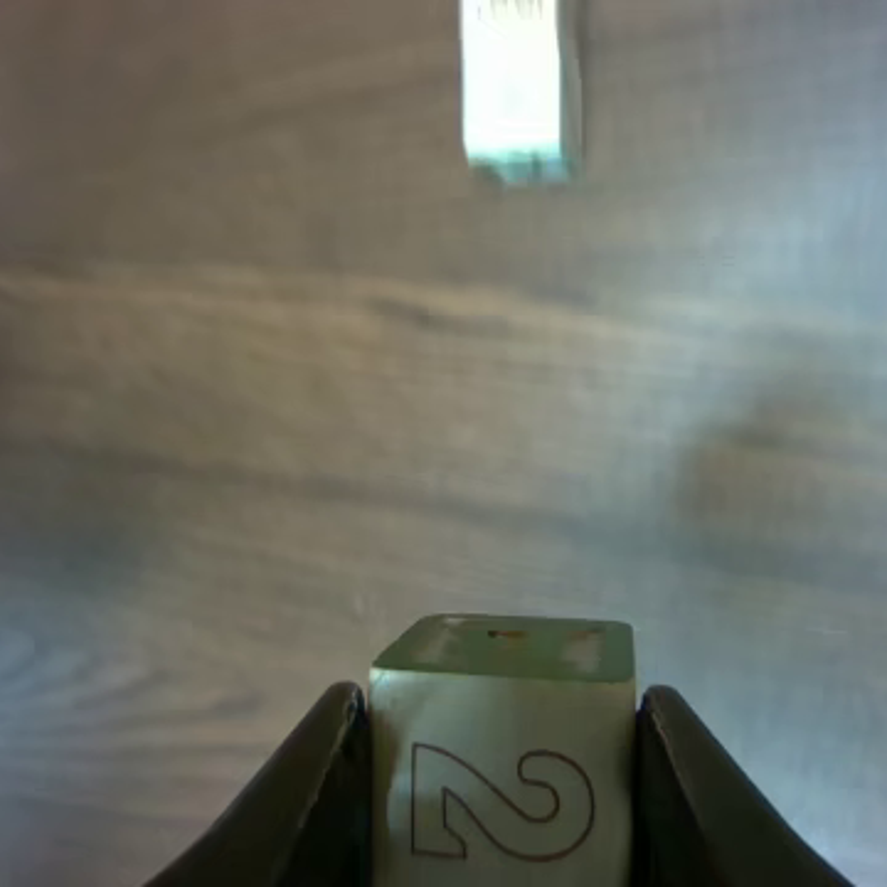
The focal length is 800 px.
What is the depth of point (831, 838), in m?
0.25
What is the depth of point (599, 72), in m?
0.25
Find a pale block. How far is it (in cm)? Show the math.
Location: (498, 691)
Edge pixels: (375, 751), (631, 751)
Span in the image = 631 - 375 = 256 px
Physical span ≈ 2.7 cm
Distance = focal length × physical span / span in the image = 800 × 2.7 / 256 = 8.4 cm
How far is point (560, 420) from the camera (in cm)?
26.4
